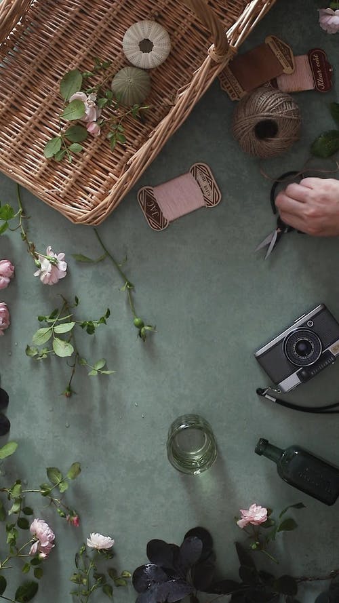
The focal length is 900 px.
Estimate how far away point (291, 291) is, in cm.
124.2
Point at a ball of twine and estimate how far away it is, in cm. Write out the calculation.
Pixel: (266, 123)
Edge pixels: (246, 152), (286, 93)
Size in the image = sqrt((286 - 246)^2 + (152 - 93)^2) = 71 px
Real size ≈ 9.2 cm
Distance = focal length * real size / size in the image = 900 * 9.2 / 71 = 116.6 cm
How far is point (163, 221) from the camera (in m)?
1.24
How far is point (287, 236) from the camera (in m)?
1.24
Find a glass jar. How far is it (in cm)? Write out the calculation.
Pixel: (191, 444)
Edge pixels: (187, 414), (195, 475)
Size in the image = sqrt((195 - 187)^2 + (475 - 414)^2) = 62 px
Real size ≈ 8.3 cm
Distance = focal length * real size / size in the image = 900 * 8.3 / 62 = 120.5 cm
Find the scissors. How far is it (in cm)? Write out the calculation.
Pixel: (280, 222)
Edge pixels: (265, 259), (287, 171)
Size in the image = sqrt((287 - 265)^2 + (259 - 171)^2) = 91 px
Real size ≈ 12.3 cm
Distance = focal length * real size / size in the image = 900 * 12.3 / 91 = 121.6 cm
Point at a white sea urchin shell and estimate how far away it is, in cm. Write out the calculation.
Pixel: (146, 44)
Edge pixels: (139, 21), (154, 66)
Size in the image = sqrt((154 - 139)^2 + (66 - 21)^2) = 47 px
Real size ≈ 6.2 cm
Distance = focal length * real size / size in the image = 900 * 6.2 / 47 = 118.7 cm
